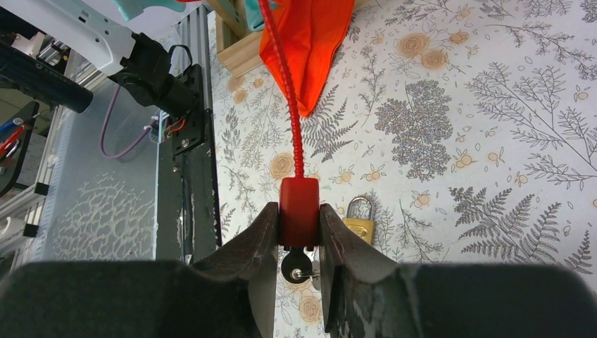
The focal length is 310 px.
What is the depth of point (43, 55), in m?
1.116
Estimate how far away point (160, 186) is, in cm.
53.3
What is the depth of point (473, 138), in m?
0.322
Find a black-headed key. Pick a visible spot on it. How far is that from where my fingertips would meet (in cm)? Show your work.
Where the fingertips would meet: pixel (299, 210), depth ≈ 14.9 cm
Black-headed key: pixel (294, 265), depth ≈ 13.4 cm
Forward = object depth - fingertip depth = 13.4 - 14.9 = -1.5 cm
Right of the fingertips ≈ -0.2 cm
Down from the fingertips ≈ 2.3 cm
Total distance = √(forward² + right² + down²) = √((-1.5)² + (-0.2)² + 2.3²) = 2.8 cm
